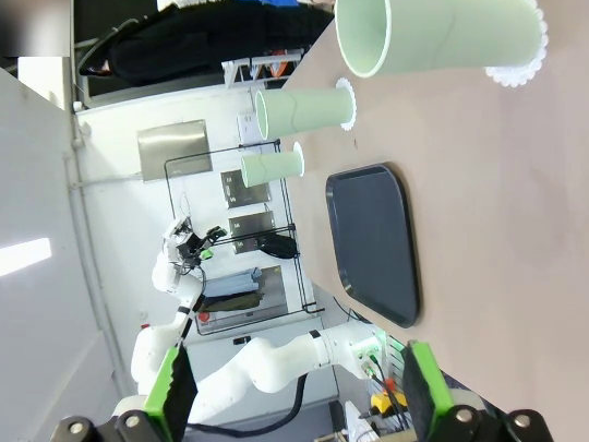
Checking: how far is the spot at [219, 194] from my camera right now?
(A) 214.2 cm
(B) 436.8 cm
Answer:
B
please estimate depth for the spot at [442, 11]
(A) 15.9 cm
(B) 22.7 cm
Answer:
B
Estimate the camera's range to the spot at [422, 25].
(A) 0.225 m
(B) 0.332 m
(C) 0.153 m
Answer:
A
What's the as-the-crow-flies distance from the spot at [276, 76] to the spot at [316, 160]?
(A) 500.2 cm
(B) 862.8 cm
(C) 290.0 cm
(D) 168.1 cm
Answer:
C
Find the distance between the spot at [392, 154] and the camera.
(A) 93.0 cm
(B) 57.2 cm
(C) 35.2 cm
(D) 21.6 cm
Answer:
B
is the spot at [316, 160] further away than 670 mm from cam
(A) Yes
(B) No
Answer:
A
